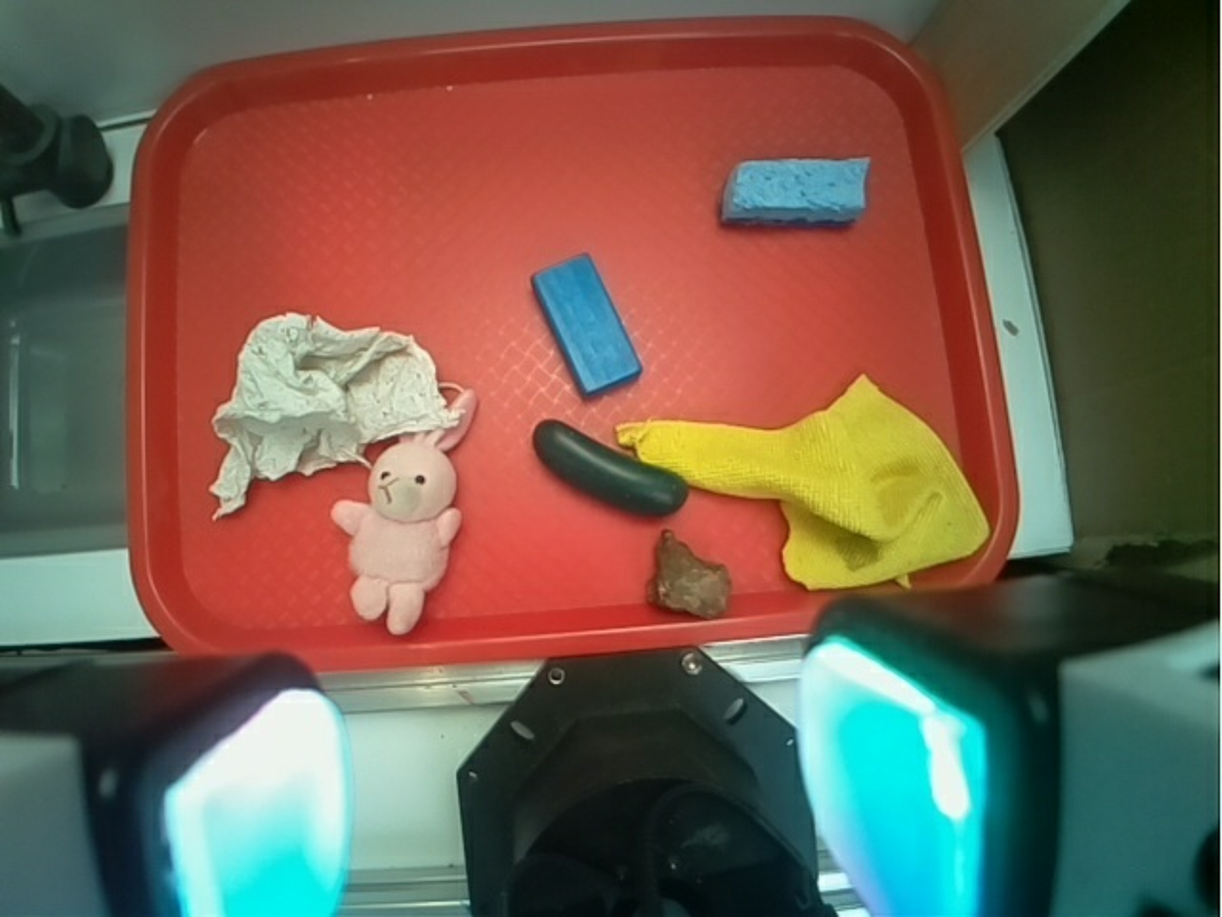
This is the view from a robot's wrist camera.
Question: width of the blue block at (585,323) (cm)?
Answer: 3.1 cm

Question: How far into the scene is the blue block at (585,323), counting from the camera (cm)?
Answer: 27.9 cm

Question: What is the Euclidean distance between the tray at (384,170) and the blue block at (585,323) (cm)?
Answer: 13.0 cm

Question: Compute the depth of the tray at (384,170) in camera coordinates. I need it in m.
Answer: 0.302 m

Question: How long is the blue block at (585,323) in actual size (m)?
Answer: 0.060 m

